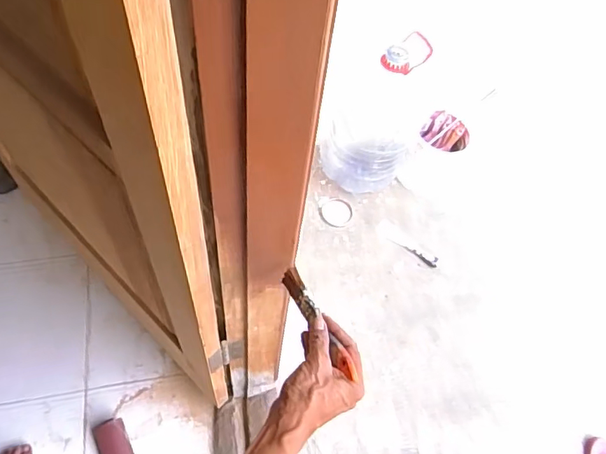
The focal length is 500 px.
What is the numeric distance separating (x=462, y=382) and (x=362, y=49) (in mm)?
951

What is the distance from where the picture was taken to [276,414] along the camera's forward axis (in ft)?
1.632

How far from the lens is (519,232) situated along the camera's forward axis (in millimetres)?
1412

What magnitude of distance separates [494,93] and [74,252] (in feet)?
4.213

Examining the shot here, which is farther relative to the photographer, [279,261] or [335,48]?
[335,48]

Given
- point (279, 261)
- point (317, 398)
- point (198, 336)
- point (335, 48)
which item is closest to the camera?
point (317, 398)

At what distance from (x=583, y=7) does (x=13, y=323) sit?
2509 mm

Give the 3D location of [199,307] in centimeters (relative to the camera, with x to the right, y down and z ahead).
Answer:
(-14.4, 11.2, 69.5)

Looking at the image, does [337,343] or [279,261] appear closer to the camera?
[337,343]

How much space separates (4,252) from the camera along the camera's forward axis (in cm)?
139.0

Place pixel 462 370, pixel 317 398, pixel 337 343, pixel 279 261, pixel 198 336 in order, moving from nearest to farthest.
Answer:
pixel 317 398 < pixel 337 343 < pixel 279 261 < pixel 198 336 < pixel 462 370

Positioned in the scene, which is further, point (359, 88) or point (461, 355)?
point (359, 88)

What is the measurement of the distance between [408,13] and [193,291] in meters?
1.108

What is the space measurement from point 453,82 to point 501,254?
0.509 m

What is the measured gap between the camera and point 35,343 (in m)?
1.286

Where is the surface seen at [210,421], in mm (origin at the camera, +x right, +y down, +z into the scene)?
(-224, 471, 1207)

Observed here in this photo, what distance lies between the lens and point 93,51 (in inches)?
16.13

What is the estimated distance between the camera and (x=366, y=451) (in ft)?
3.665

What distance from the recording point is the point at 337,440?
3.696ft

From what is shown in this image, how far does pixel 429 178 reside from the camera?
4.779ft

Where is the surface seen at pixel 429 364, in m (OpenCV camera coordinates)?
(0.316, 0.341, 1.240)

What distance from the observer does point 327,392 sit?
50.9 cm

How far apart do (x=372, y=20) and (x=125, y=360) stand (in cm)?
114.0
